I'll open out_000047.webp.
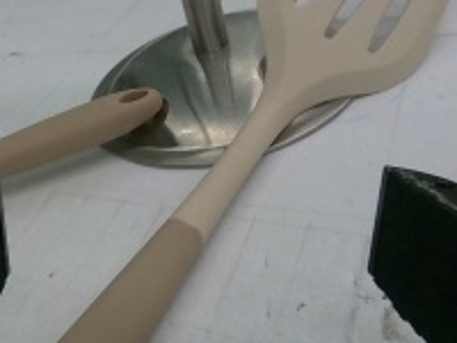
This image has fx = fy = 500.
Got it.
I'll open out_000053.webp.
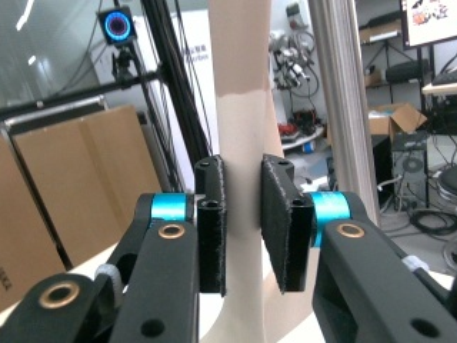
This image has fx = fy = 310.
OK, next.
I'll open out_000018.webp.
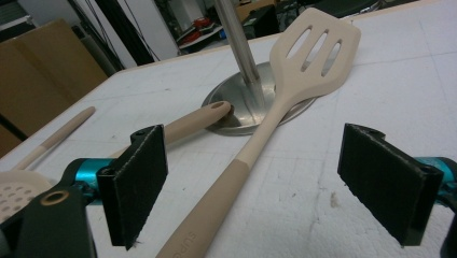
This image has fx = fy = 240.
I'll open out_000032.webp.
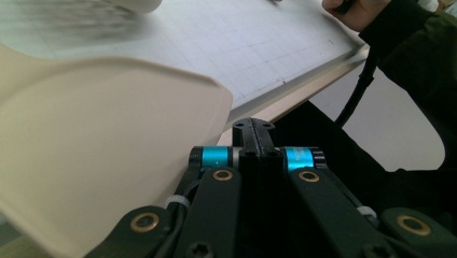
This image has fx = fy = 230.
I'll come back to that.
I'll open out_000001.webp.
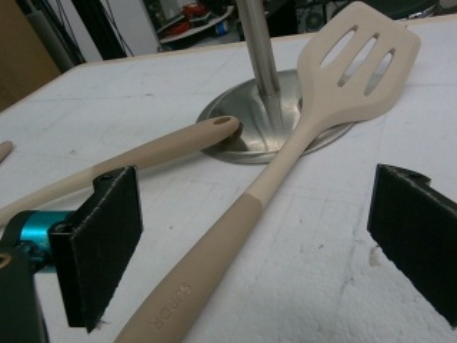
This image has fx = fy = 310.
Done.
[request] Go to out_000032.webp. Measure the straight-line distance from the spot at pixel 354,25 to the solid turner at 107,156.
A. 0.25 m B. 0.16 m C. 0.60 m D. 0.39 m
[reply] D.
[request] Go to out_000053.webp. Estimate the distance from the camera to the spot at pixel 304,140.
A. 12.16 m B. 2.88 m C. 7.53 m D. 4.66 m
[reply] B.
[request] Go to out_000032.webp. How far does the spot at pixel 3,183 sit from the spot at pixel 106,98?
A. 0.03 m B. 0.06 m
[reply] B.
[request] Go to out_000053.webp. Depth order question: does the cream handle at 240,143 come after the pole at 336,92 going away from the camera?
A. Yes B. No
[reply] B.
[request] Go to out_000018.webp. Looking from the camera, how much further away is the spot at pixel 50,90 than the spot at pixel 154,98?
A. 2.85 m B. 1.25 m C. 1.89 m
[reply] B.
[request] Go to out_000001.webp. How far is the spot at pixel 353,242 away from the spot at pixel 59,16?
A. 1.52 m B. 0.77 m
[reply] A.
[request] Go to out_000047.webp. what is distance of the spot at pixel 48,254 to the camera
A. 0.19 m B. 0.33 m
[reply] A.
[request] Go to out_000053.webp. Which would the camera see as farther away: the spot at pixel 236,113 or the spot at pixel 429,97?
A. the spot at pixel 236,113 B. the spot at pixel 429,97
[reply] B.
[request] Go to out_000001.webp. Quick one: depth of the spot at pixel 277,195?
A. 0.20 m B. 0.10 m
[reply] A.
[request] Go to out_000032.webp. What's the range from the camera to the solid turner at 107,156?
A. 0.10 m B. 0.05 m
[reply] A.
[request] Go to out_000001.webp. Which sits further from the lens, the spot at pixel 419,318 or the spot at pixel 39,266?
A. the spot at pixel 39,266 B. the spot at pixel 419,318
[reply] B.
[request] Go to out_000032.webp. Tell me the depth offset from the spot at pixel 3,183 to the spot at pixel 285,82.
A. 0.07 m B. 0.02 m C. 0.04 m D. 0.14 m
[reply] D.
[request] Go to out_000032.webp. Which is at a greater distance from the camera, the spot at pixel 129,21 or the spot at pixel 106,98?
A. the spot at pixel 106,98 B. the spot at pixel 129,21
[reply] B.
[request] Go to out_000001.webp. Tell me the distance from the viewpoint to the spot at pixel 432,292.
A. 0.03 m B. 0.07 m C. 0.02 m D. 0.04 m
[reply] B.
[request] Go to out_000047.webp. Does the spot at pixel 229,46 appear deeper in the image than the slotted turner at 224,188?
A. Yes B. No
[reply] A.
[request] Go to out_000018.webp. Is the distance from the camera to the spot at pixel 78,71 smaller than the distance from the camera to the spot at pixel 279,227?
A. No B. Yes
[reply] A.
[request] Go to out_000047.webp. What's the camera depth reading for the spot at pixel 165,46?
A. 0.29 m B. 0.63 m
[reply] A.
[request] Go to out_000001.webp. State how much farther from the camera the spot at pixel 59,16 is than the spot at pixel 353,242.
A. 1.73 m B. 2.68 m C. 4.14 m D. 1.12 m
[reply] D.
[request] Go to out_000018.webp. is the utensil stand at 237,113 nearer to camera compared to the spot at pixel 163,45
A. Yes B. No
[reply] A.
